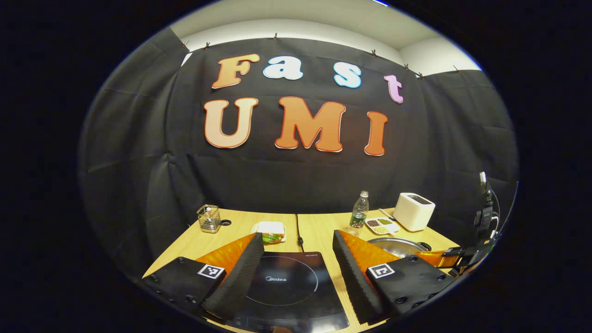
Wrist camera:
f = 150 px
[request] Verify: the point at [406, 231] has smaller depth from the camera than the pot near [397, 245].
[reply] No
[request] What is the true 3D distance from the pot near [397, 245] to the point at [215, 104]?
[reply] About 113.4cm.
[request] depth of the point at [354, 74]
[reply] 71.9cm.
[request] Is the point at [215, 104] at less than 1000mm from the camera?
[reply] Yes
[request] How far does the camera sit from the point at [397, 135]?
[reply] Roughly 82.4cm from the viewpoint.
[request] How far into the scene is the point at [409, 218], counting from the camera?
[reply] It's roughly 51.6cm from the lens.
